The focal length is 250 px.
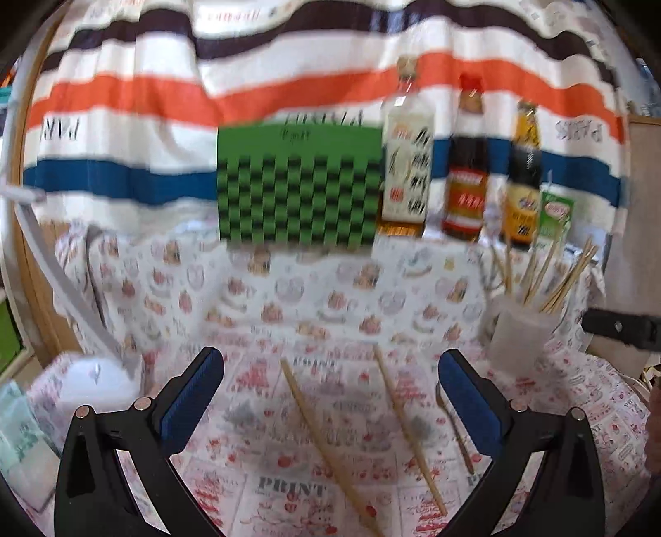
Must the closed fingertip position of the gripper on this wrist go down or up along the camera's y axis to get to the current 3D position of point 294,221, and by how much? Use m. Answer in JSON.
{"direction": "up", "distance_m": 0.091}

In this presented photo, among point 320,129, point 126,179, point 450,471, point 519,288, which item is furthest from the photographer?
point 519,288

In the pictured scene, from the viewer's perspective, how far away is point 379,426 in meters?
0.210

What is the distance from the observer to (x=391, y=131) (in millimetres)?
265

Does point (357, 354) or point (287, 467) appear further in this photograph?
point (357, 354)

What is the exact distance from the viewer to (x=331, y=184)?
242mm

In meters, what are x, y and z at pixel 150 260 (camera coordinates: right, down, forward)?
(-0.256, -0.023, 0.298)

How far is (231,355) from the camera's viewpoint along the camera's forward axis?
0.971 feet

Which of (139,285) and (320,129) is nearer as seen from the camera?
(320,129)

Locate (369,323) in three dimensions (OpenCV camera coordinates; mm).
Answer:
(54, 64, 332)

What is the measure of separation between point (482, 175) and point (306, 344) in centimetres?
33.3

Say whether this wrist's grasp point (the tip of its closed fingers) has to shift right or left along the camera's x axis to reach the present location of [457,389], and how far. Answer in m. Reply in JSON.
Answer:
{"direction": "right", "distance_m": 0.051}

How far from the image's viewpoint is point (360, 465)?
16.9 centimetres

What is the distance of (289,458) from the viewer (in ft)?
0.566

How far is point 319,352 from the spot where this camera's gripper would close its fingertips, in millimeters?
197

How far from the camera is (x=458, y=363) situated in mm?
87

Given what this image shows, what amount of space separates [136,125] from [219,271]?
9.70 inches

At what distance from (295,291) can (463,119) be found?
1.089 feet

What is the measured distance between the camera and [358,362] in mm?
301

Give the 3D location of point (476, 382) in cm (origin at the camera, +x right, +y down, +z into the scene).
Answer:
(5.2, 3.8, 7.3)

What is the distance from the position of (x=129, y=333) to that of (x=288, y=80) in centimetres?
45.7

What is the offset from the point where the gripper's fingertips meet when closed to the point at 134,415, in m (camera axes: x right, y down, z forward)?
(-0.060, 0.009, -0.078)

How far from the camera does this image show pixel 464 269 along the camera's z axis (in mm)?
301

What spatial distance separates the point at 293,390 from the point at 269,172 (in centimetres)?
22.9

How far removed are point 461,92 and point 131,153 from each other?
18.67 inches

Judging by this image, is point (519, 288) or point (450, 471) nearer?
point (450, 471)

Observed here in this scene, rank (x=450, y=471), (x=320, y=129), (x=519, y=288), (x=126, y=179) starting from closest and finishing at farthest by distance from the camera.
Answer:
1. (x=450, y=471)
2. (x=320, y=129)
3. (x=126, y=179)
4. (x=519, y=288)
